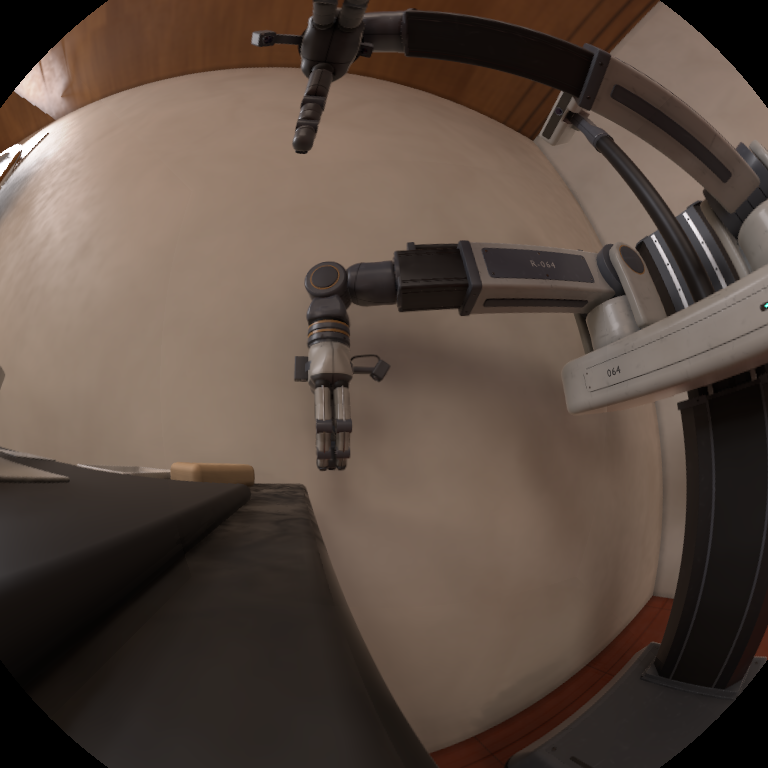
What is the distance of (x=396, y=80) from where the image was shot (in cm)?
103.2

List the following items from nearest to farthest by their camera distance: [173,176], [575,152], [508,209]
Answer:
[173,176] → [508,209] → [575,152]

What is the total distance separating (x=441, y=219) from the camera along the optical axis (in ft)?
2.275

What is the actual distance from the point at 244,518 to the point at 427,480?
409mm

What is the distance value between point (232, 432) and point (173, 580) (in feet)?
1.373

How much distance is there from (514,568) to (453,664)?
0.873 feet

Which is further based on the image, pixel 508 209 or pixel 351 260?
pixel 508 209

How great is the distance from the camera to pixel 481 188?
82.6 centimetres

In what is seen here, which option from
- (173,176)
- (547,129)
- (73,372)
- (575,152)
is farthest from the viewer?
(575,152)

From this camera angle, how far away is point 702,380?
211 millimetres

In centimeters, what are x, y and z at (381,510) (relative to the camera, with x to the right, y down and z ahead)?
(-0.4, 21.6, 45.4)

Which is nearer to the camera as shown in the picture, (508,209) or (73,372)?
(73,372)

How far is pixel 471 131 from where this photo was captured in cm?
102.9

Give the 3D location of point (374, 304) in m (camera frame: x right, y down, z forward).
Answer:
(-0.014, -0.116, 0.405)

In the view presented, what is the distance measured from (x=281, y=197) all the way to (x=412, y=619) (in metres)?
0.963

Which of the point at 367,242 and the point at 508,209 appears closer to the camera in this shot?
the point at 367,242

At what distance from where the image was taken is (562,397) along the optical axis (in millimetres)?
657

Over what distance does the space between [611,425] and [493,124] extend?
74.97 inches

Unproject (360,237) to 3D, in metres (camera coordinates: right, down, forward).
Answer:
(-0.054, -0.334, 0.590)

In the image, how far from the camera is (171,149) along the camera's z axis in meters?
0.505

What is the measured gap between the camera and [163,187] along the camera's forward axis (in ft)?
1.547

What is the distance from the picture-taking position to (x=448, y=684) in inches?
14.69

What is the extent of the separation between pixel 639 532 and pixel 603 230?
4.889 ft
